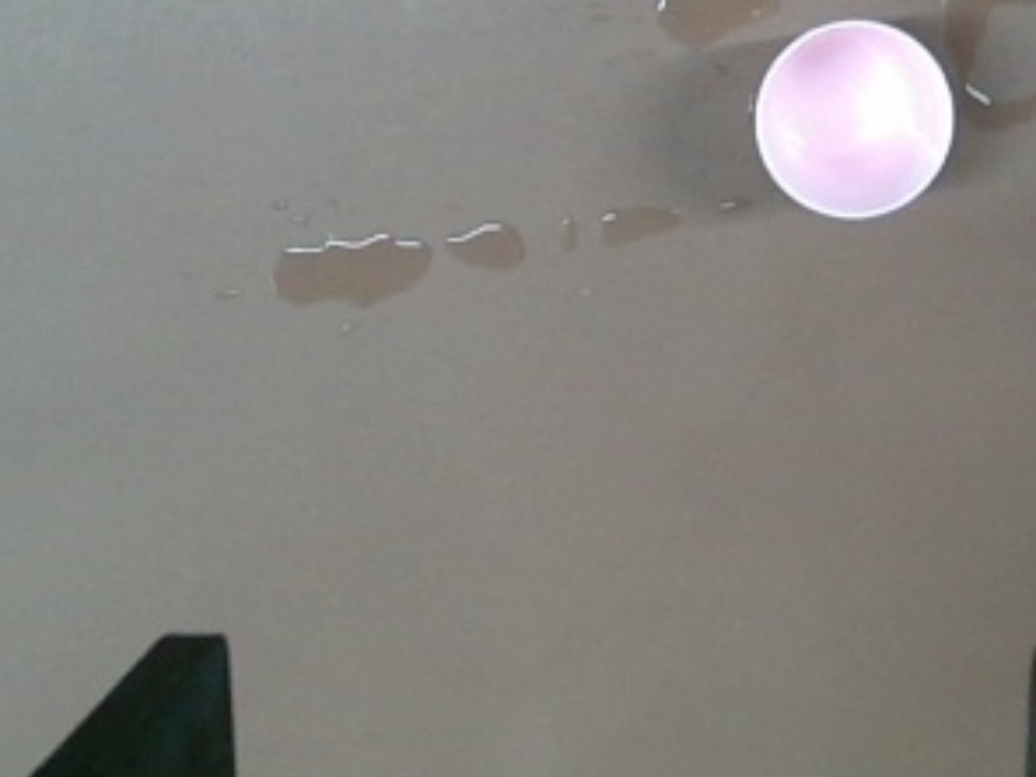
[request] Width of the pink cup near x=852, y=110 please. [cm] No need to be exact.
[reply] 8
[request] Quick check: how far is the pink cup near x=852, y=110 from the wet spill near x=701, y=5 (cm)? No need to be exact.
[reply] 10
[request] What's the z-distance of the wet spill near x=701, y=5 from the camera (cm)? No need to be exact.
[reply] 60
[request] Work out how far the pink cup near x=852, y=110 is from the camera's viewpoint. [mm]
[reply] 542
